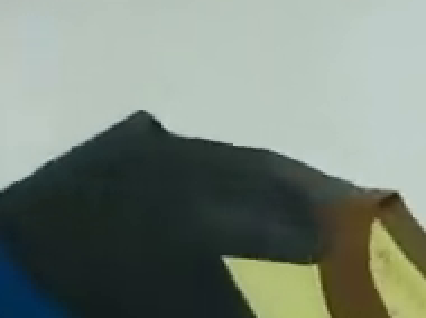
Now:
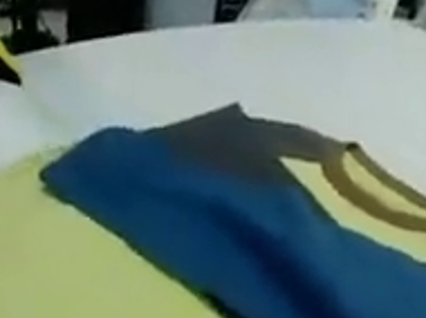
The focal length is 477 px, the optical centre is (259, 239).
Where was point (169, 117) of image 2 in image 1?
[36, 158]
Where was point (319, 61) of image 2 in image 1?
[321, 0]
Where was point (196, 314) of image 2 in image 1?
out of view
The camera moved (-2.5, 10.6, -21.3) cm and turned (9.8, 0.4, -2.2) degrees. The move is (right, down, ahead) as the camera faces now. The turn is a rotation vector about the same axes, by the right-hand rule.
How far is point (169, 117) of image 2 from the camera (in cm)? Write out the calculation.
Match in image 1: (36, 158)
Lens distortion: too large to triangulate
Estimated depth ≈ 42.3 cm
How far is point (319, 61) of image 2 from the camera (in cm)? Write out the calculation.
Match in image 1: (321, 0)
Lens distortion: too large to triangulate
Estimated depth ≈ 63.0 cm
